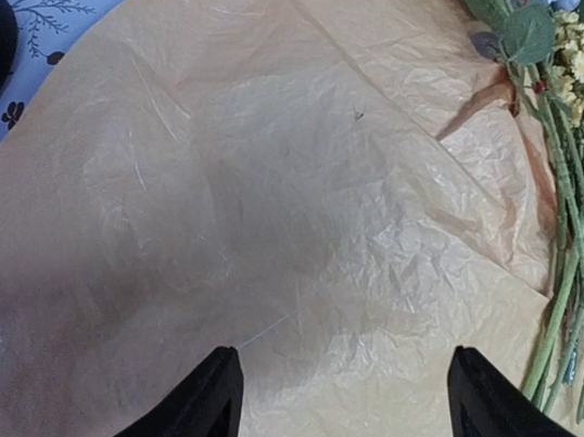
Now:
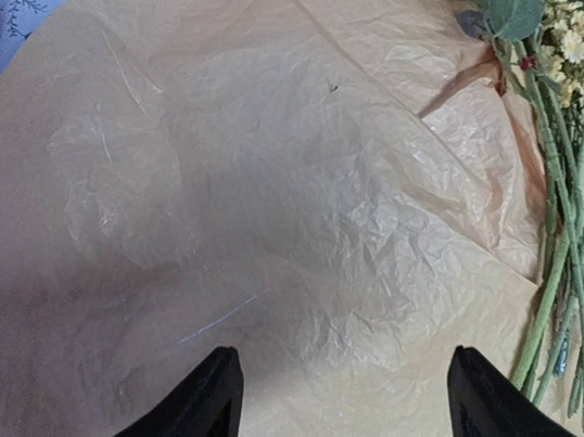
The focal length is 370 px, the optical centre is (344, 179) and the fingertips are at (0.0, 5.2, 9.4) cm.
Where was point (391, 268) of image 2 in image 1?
[414, 287]
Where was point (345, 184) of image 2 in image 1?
[372, 209]
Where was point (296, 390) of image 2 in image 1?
[326, 403]
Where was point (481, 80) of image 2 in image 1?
[496, 102]
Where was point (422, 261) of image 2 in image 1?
[443, 280]
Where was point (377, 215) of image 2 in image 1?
[401, 237]
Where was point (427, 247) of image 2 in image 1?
[447, 267]
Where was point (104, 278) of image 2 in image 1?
[140, 300]
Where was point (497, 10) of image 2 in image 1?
[512, 35]
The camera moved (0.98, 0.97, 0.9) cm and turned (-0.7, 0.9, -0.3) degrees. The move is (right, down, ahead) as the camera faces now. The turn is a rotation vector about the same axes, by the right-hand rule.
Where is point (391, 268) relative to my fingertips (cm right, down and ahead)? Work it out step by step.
Same point in image 1: (414, 287)
Lens distortion: too large to triangulate
Depth by eye ≈ 16.9 cm
Right of the camera = (x - centre x) × depth / focal length = (391 - 344) × 16.9 / 370 = 2.1 cm
Down from the camera = (y - centre y) × depth / focal length = (268 - 179) × 16.9 / 370 = 4.1 cm
Offset = (right, down, depth) - fingertips = (2.1, 4.1, 16.9) - (0.0, 5.2, 9.4) = (2.1, -1.1, 7.5) cm
Would closing now pinch that exact spot? no
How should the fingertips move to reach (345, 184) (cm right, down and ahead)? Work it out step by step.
Same point in image 1: (372, 209)
Lens distortion: small
With the camera's turn undone = (372, 209) rotated by (0.7, -0.9, 0.3) degrees = (366, 205)
Parallax in x = 366 - 345 = 21 px
Pixels from centre = 366 - 344 = 22 px
Depth = (focal length × move right - pixels from centre × move ahead) / parallax = (370 × 0.98 - 22 × 0.9) / 21 = (362.6 - 19.8) / 21 = 342.8 / 21 = 16.3 cm
Right of the camera = (x - centre x) × depth / focal length = (345 - 344) × 16.3 / 370 = 0.0 cm
Down from the camera = (y - centre y) × depth / focal length = (184 - 179) × 16.3 / 370 = 0.2 cm
Offset = (right, down, depth) - fingertips = (0.0, 0.2, 16.3) - (0.0, 5.2, 9.4) = (0.0, -5.0, 6.9) cm
Would closing now pinch that exact spot? no
